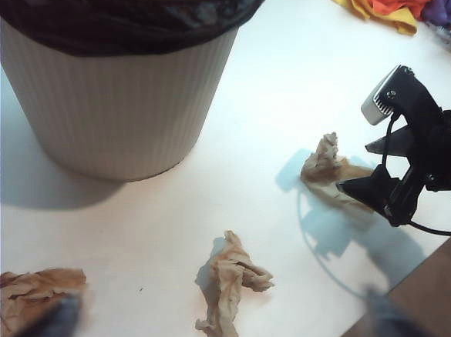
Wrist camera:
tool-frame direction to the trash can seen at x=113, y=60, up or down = Up
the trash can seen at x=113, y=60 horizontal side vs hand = Left
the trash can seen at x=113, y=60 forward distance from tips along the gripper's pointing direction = 16.6 cm
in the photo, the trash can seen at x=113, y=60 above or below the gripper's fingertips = Above
